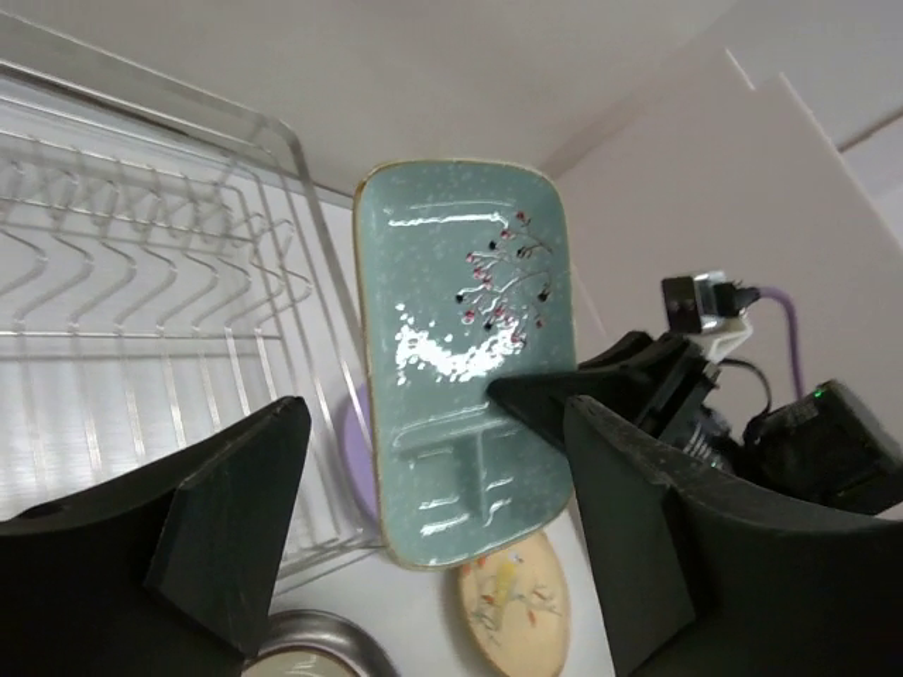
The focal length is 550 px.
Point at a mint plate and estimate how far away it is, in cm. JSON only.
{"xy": [459, 354], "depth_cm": 30.4}
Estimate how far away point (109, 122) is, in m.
0.511
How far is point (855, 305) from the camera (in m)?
0.670
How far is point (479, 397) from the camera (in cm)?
31.1
